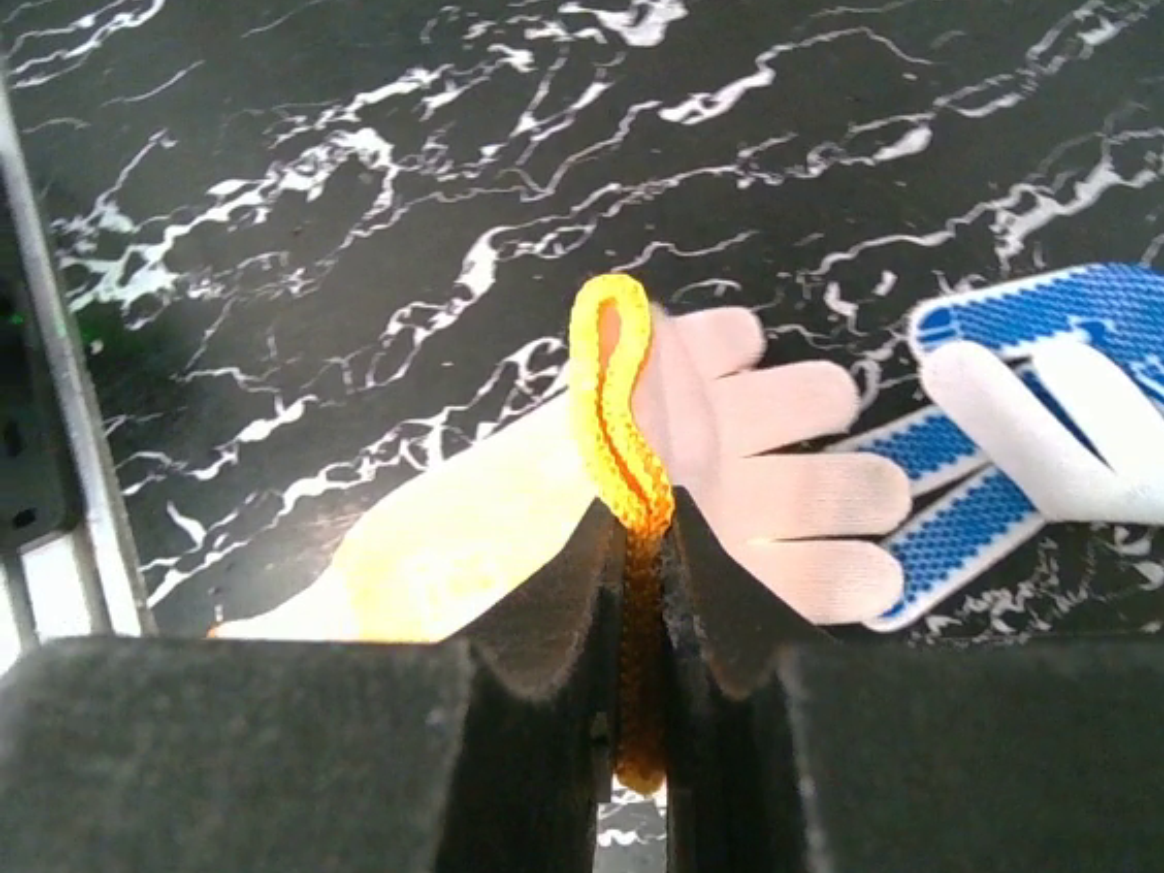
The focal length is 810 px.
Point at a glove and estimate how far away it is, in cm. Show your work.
Location: (1158, 401)
Endpoints: (1056, 273), (1112, 521)
Apparent size = sqrt((1112 - 1056)^2 + (521 - 273)^2) = 254 px
Physical size: about 10.0 cm
Depth = focal length * physical size / apparent size = 810 * 10.0 / 254 = 31.9 cm
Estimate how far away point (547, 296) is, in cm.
34.0
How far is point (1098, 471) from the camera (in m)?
0.286
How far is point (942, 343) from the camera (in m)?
0.316
